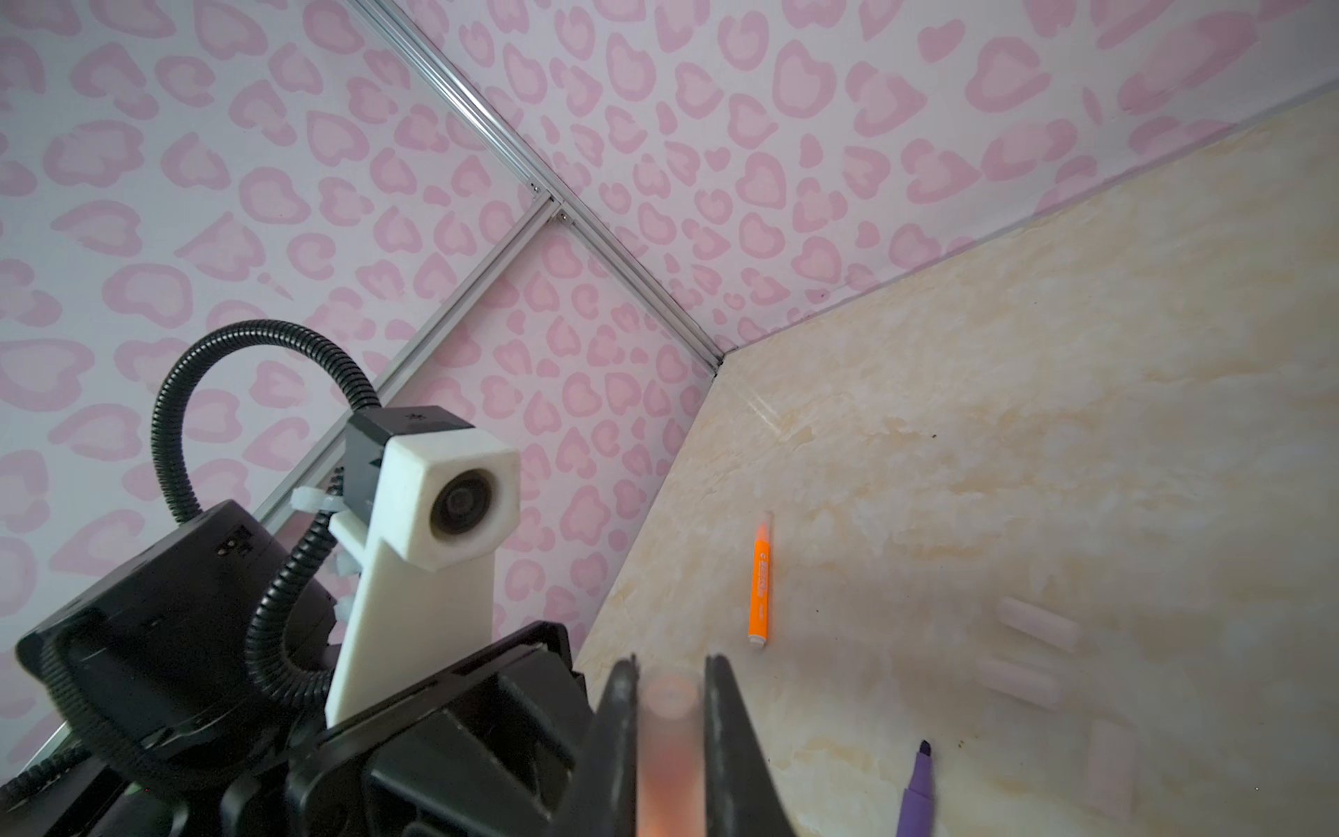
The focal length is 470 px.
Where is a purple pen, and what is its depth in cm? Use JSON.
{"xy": [918, 797], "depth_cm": 25.9}
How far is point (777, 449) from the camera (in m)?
0.566
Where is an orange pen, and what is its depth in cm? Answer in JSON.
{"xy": [760, 594], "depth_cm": 43.2}
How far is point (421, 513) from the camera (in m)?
0.123
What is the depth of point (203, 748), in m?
0.168
